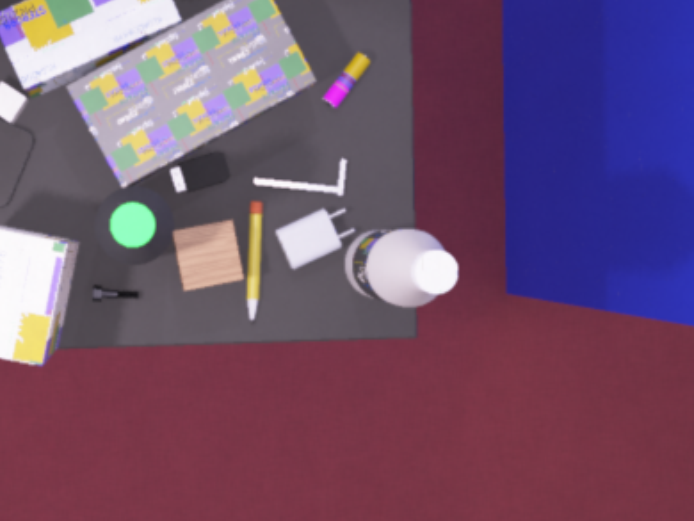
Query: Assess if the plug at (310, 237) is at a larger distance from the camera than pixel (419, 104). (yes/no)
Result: No.
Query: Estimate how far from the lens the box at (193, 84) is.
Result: 41.3 inches.
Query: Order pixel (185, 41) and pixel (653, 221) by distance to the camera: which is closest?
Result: Pixel (185, 41).
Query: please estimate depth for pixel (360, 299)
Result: 44.9 inches.
